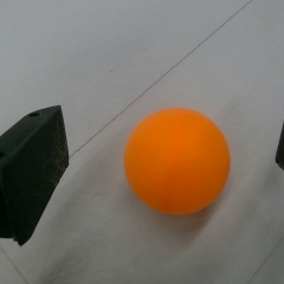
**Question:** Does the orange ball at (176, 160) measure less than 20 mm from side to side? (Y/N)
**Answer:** N.

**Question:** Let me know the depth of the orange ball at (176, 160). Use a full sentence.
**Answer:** The orange ball at (176, 160) appears at a camera distance of 83 mm.

